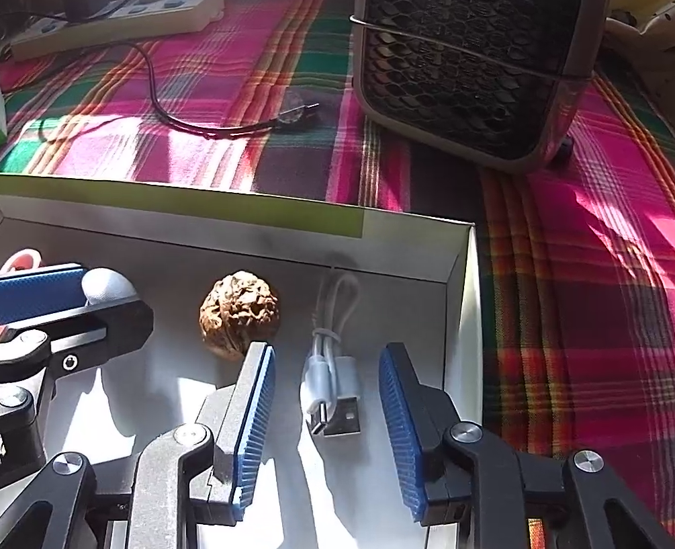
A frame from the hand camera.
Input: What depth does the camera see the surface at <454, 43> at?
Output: Looks like 0.155 meters.
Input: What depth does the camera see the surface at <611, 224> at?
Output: Looks like 0.185 meters.
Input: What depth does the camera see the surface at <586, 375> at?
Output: Looks like 0.138 meters.
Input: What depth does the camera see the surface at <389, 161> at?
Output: Looks like 0.201 meters.
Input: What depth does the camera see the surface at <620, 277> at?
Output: Looks like 0.165 meters.
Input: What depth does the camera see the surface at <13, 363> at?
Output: Looks like 0.074 meters.
